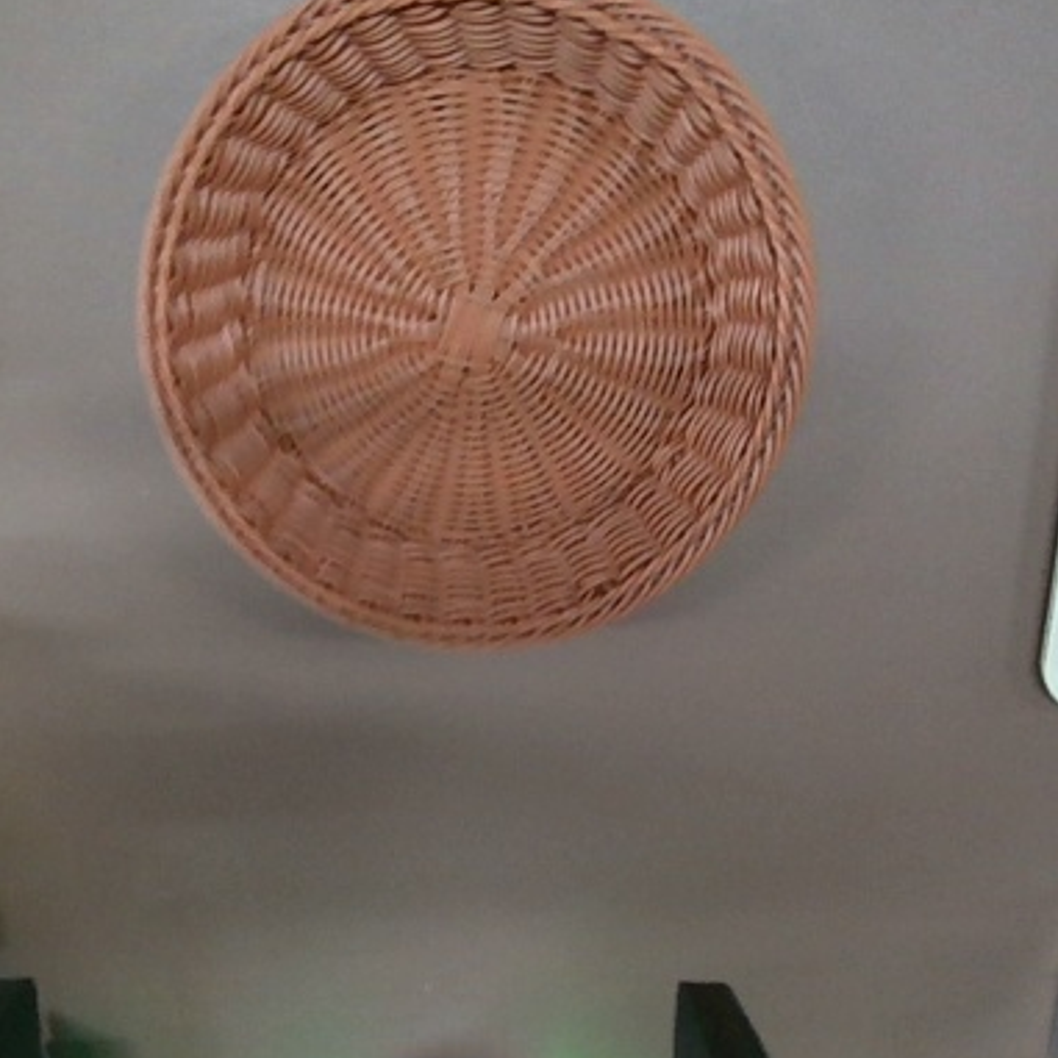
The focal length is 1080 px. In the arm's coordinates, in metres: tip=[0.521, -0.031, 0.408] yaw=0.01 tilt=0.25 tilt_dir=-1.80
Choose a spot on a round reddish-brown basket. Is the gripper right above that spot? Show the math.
Round reddish-brown basket: pixel (479, 279)
Where the gripper would land: (463, 438)
Offset right in the image ≈ 0.008 m
Offset up in the image ≈ 0.075 m
Image right, in the arm's axes = (cos(yaw), sin(yaw)) = (cos(0.01), sin(0.01)) = (1.000, 0.010)
Image up, in the arm's axes = (-sin(yaw), cos(yaw)) = (-0.010, 1.000)
Move = offset right × image right + offset up × image up = 0.008 × (1.000, 0.010) + 0.075 × (-0.010, 1.000) = (0.007, 0.075) m
Goal = tip + move = (0.521, -0.031) + (0.007, 0.075) = (0.528, 0.044) m
Distance to move = √(0.007² + 0.075²) = 0.075 m
Lined up (within 0.02 m)? 0.075 ≥ 0.02, so no
